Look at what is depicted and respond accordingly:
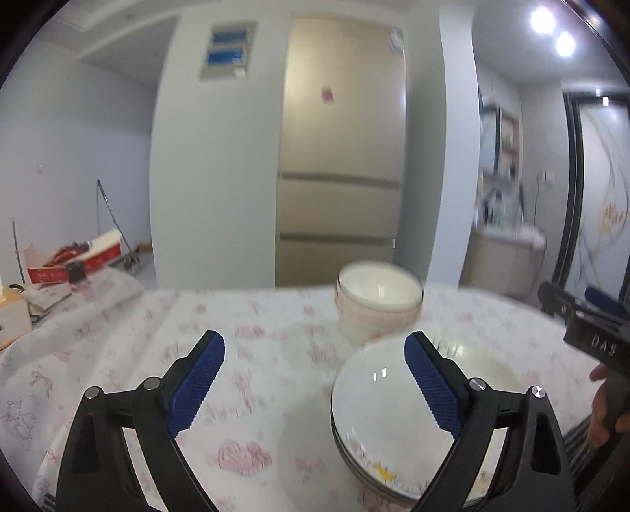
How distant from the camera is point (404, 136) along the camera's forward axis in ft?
2.803

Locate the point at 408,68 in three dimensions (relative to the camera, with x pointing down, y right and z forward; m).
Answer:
(-1.352, 0.639, 1.155)

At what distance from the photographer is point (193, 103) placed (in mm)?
1123

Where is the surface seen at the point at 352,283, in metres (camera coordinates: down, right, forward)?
(0.025, 0.052, 0.330)

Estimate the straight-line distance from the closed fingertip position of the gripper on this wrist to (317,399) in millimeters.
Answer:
138

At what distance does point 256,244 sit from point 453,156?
4.043 ft

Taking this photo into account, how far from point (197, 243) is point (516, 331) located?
1.615 metres

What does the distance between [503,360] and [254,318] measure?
1.314 feet

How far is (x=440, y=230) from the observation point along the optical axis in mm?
1079

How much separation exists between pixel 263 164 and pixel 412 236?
3.200ft

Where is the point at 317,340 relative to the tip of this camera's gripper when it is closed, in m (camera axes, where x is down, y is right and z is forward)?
(0.069, 0.003, 0.192)

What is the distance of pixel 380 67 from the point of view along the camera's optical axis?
2.428ft

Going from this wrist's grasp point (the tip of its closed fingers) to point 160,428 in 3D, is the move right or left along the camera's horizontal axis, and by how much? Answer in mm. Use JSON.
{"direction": "left", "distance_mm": 41}

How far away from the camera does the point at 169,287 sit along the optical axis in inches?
59.52

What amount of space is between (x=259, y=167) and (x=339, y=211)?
2.220 feet

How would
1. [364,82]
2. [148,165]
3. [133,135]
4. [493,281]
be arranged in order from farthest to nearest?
[148,165]
[133,135]
[493,281]
[364,82]

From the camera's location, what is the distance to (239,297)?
0.423 m

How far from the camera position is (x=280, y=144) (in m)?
0.837

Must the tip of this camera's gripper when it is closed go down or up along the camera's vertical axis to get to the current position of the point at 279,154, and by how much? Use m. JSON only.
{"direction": "up", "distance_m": 0.459}

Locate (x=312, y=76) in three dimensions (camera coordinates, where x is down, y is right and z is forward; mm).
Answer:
(-748, -12, 745)

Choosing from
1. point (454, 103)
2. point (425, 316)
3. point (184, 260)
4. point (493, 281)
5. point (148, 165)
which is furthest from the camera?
point (148, 165)

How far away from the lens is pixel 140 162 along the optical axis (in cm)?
234.3

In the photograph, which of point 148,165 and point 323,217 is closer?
point 323,217

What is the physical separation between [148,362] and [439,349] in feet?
1.161

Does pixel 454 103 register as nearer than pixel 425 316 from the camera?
No

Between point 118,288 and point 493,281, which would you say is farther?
point 493,281

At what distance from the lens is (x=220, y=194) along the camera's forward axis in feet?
4.427
